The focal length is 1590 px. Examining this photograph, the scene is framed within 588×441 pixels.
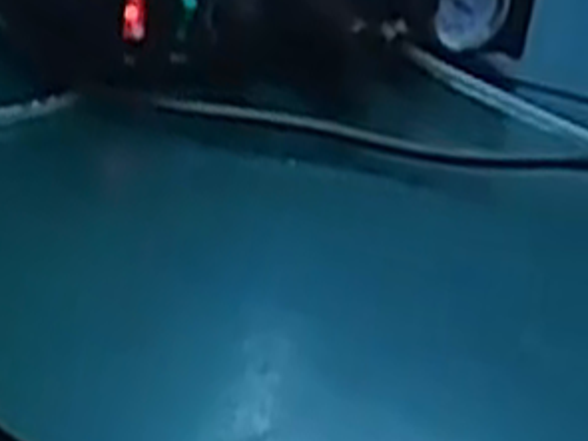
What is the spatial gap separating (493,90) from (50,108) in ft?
0.693

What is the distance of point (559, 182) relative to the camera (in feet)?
2.162

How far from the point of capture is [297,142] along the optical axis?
66.0 cm

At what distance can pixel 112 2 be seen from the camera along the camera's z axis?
685 mm

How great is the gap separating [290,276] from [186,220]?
4.9cm

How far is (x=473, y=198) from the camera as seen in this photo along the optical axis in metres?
0.662

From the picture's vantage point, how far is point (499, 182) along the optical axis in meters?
0.659

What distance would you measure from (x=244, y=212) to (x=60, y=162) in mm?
78

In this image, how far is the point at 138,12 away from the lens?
68.9 cm

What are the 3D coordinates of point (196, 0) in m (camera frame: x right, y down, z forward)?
(-0.044, -0.098, 0.712)

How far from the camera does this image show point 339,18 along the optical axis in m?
0.726

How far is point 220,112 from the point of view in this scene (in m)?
0.658

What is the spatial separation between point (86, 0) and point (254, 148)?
10.3 cm

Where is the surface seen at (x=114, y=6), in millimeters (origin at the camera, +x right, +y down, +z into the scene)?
(-77, -92, 687)

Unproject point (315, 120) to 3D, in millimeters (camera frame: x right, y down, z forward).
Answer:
(9, -41, 664)

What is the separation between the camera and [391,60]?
2.463 ft

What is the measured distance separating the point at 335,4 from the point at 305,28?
19mm

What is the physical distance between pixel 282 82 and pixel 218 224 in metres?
0.088
